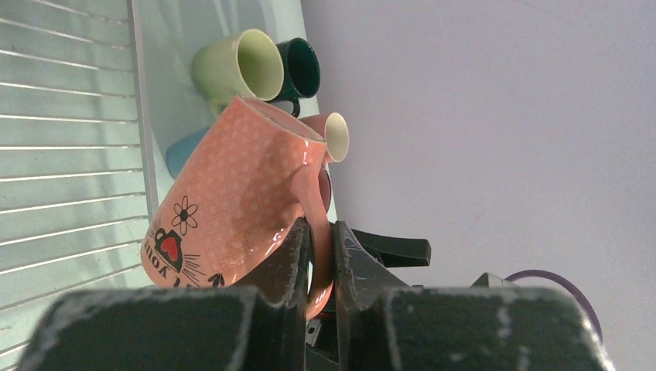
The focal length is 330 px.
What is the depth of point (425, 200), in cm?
70.2
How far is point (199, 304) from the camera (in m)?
0.033
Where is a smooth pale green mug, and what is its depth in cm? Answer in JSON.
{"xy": [237, 69], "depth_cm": 38.7}
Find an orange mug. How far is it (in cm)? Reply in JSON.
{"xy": [244, 188], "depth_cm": 14.1}
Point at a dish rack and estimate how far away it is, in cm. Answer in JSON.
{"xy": [78, 187], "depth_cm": 32.2}
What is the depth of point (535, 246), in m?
0.622
